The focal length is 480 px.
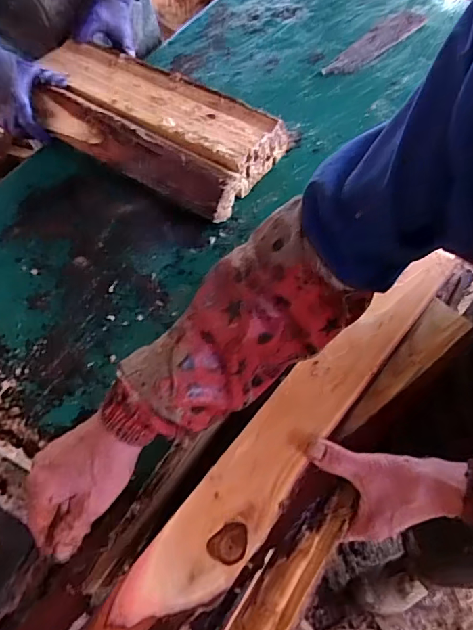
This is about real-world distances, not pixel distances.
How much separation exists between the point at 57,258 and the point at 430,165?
20.87 inches

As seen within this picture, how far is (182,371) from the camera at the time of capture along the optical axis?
15.54 inches

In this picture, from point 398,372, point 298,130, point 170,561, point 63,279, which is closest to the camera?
point 170,561

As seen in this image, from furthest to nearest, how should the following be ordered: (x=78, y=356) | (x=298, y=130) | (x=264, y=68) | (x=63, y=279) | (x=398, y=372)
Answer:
(x=264, y=68) > (x=298, y=130) > (x=63, y=279) > (x=78, y=356) > (x=398, y=372)

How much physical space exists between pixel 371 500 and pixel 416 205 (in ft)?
0.865

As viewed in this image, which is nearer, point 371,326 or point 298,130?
point 371,326

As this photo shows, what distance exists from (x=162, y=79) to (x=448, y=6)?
644 mm

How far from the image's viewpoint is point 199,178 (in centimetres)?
65.6

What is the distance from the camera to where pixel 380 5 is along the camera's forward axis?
0.965 metres

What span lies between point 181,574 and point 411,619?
954 mm

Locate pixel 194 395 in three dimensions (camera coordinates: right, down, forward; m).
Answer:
(-0.034, 0.065, 0.400)

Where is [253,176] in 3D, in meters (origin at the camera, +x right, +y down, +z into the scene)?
(0.026, -0.207, 0.705)

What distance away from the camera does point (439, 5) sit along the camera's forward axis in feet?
3.112

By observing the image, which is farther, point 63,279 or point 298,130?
point 298,130

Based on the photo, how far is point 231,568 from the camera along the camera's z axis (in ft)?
1.323

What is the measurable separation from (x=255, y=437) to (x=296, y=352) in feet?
0.315

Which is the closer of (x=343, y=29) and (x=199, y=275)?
(x=199, y=275)

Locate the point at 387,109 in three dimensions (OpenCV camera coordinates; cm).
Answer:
(25.5, -34.8, 78.0)

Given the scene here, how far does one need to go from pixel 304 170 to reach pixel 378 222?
42.0 centimetres

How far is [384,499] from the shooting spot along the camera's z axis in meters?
0.430

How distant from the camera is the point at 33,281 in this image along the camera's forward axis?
66.6 cm

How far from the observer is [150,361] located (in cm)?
40.3

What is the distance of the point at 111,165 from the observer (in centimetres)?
73.7
